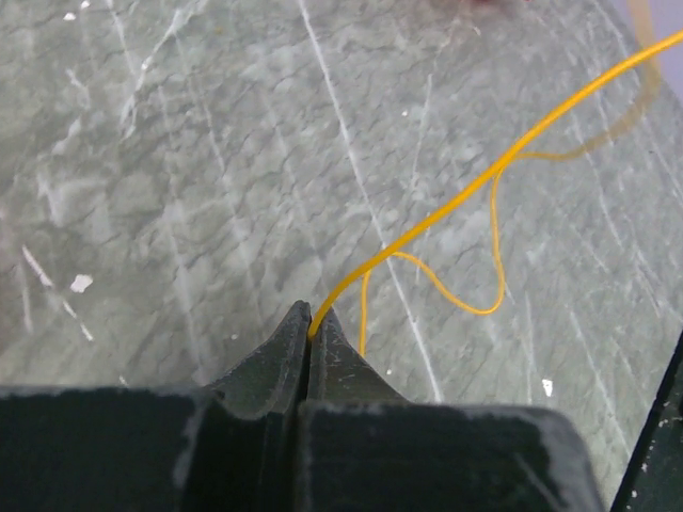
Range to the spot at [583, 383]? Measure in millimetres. It's about 280 millimetres away.
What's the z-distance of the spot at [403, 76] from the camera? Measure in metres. 0.294 metres.
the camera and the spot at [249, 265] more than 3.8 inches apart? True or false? True
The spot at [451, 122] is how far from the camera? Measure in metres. Somewhere near 0.302 metres.
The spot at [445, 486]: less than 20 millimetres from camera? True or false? False
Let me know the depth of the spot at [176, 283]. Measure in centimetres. Looks like 18.4 centimetres.
